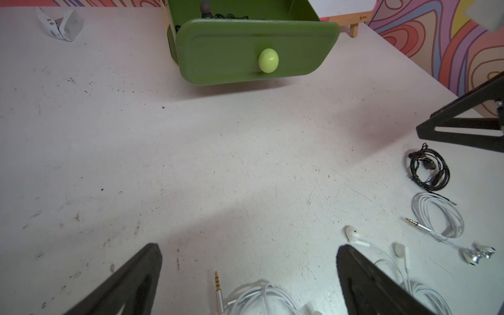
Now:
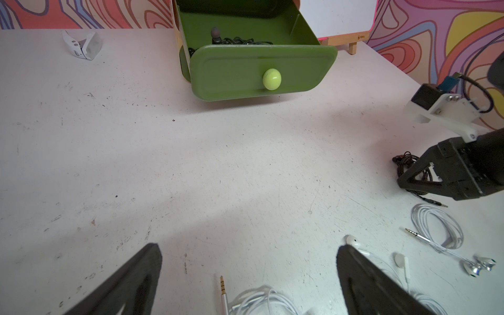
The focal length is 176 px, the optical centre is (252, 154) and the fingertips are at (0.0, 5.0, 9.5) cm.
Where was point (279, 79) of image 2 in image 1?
[276, 60]
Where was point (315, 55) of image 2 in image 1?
[316, 33]
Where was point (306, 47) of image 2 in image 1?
[306, 24]
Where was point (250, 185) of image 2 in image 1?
[246, 176]
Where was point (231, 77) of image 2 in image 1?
[223, 57]
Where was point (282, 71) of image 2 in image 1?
[280, 51]
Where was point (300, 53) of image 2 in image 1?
[299, 30]
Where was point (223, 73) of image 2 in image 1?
[214, 53]
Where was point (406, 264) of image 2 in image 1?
[406, 254]
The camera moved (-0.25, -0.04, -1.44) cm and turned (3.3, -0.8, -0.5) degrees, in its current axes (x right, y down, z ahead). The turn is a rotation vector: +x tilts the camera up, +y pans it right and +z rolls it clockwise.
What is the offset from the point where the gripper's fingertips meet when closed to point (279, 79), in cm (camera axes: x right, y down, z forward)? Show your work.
Match in image 1: (276, 60)
Lens distortion: small
With the camera's turn undone = (276, 60) rotated by (-3.3, 0.8, 0.5) degrees = (279, 73)
Parallax in y = 73 - 79 = -6 px, too small to triangulate
Depth by eye ≈ 22.3 cm
Right of the camera ≈ 3.4 cm
Down from the camera ≈ -8.9 cm
From the fingertips = (right, down, depth) - fingertips = (3.4, -8.9, 22.3) - (0.0, 5.0, 9.5) = (3.4, -13.9, 12.8) cm
Between the fingers? no
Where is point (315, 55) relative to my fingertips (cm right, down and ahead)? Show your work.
Match in image 1: (316, 33)
Lens distortion: small
With the camera's turn undone = (316, 33) rotated by (-3.3, 0.8, 0.5) degrees = (317, 47)
Parallax in y = 47 - 55 = -8 px, too small to triangulate
Depth by eye ≈ 22.7 cm
Right of the camera ≈ 8.1 cm
Down from the camera ≈ -11.9 cm
From the fingertips = (right, down, depth) - fingertips = (8.1, -11.9, 22.7) - (0.0, 5.0, 9.5) = (8.1, -16.9, 13.2) cm
Between the fingers? no
